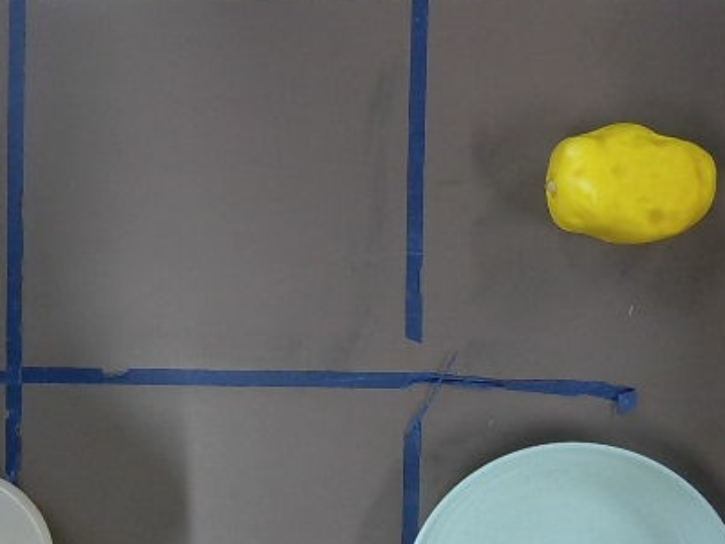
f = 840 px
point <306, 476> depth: 50.4 centimeters
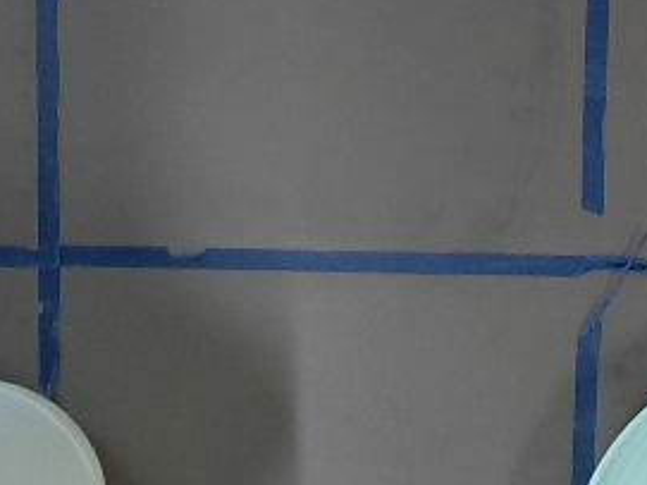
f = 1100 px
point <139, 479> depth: 50.9 centimeters
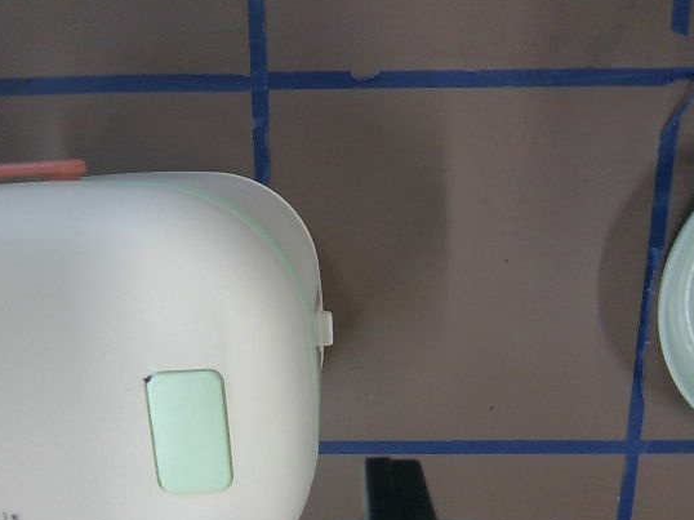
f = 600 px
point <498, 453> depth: 40.0 centimeters
